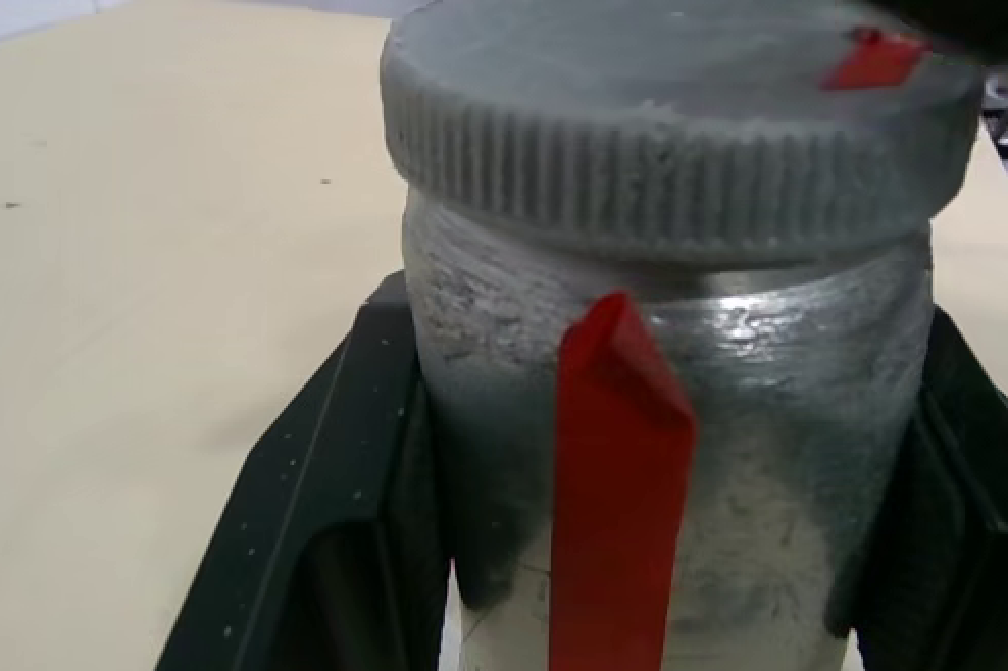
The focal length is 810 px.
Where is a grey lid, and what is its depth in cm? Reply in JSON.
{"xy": [580, 151], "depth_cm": 5.3}
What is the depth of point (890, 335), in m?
0.060
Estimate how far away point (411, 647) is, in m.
0.065
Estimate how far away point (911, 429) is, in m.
0.066
